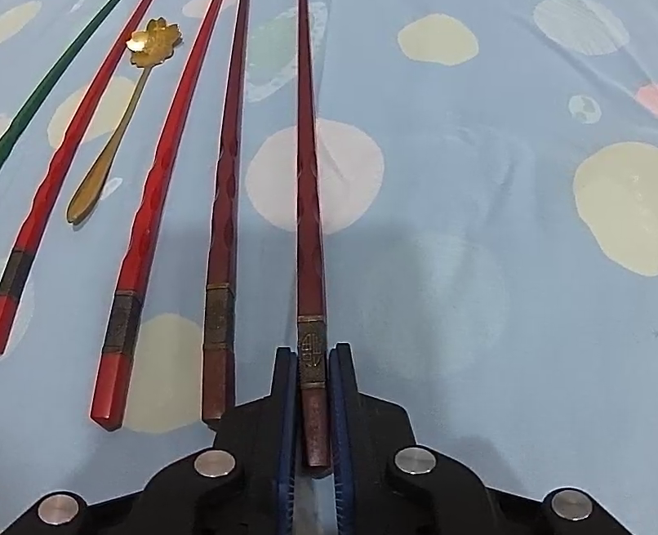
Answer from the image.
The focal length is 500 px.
Operator: What's the depth to the point at (451, 279)? Roughly is fine.
Robot: The point at (451, 279) has a depth from the camera of 14 cm.
Operator: Of the point at (228, 104) and the point at (75, 305), which lies nearer to the camera?
Robot: Looking at the point at (228, 104) and the point at (75, 305), the camera sits closer to the point at (75, 305).
Operator: Find the distance between the point at (486, 82) and the camera. Roughly is fine.
Robot: The depth of the point at (486, 82) is 18 cm.
Operator: the point at (182, 382) or the point at (642, 460) nearer to camera
Robot: Of the point at (182, 382) and the point at (642, 460), the shallower in depth is the point at (642, 460).
Operator: How far does the point at (97, 439) lie from the point of view of this shot? Roughly is fine.
Robot: The distance between the camera and the point at (97, 439) comes out to 12 cm.
Operator: Give an estimate of the distance between the point at (486, 82) and the point at (97, 439). Roughly is fine.
Robot: A string stretched from the point at (486, 82) to the point at (97, 439) would measure 18 cm.
Operator: So how far is the point at (75, 305) from the point at (182, 382)? Roughly is fine.
Robot: distance from the point at (75, 305) to the point at (182, 382) is roughly 5 cm
